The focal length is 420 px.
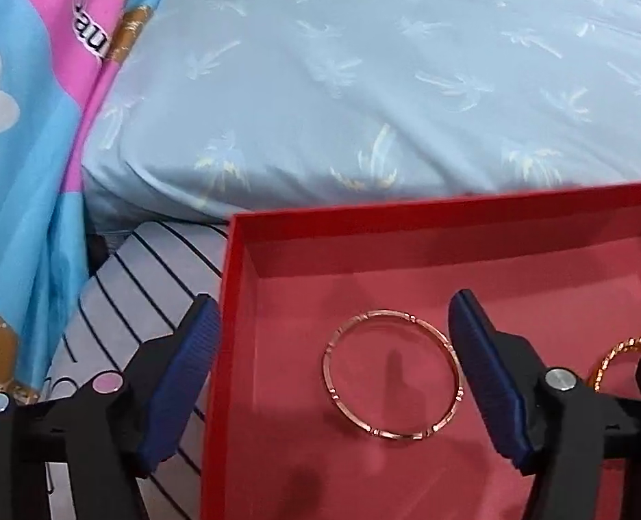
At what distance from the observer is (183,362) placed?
9.3cm

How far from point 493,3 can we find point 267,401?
1.247 ft

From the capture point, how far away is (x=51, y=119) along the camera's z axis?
0.680 ft

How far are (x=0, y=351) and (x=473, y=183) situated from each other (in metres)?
0.254

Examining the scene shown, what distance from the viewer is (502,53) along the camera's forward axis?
26.2 centimetres

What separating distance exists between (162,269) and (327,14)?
0.811 ft

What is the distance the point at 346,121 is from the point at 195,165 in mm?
87

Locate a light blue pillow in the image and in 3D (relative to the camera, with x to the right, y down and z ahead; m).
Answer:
(468, 63), at (0.102, -0.131, 0.253)

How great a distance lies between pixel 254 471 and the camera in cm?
15.8

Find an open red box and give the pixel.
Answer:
(230, 347)

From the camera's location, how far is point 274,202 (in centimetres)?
21.7

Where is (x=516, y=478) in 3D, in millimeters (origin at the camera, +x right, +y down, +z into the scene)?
(78, 94, 144)

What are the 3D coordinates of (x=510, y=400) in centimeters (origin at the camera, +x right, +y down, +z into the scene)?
(3.7, 3.0, 7.6)

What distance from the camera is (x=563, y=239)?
195 mm

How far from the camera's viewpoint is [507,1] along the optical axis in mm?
322

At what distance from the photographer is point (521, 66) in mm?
250

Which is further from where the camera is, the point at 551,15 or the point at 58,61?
the point at 551,15

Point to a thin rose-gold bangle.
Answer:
(331, 392)

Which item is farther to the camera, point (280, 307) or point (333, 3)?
point (333, 3)

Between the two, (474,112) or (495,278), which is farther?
(474,112)
